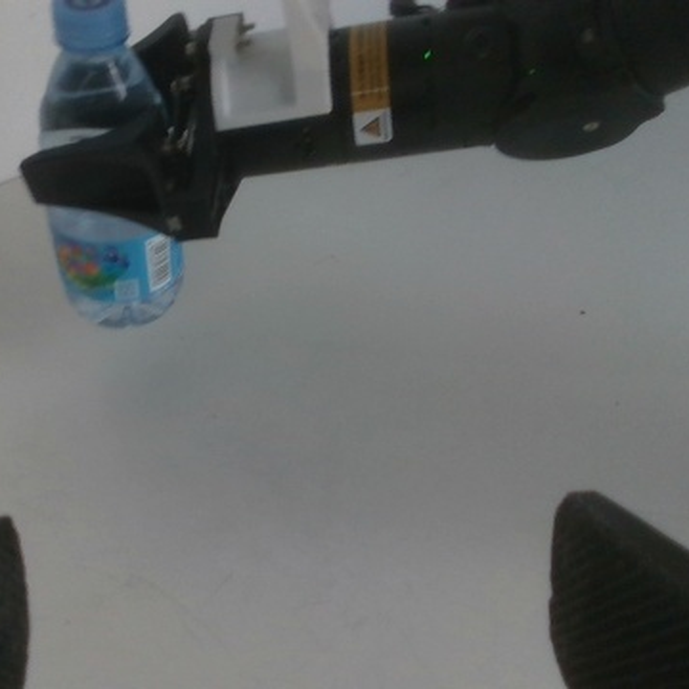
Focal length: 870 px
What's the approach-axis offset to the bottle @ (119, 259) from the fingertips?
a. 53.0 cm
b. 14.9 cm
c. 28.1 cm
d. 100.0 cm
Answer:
c
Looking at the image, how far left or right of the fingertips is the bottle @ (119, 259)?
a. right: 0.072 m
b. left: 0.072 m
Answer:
b
